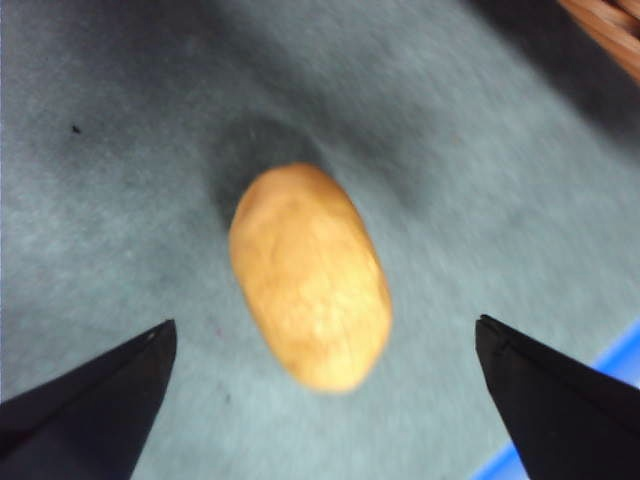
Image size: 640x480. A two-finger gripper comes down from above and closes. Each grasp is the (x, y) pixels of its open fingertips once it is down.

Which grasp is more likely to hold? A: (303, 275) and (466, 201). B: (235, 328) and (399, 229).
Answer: B

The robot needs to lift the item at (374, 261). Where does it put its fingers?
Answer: [[226, 309], [395, 229]]

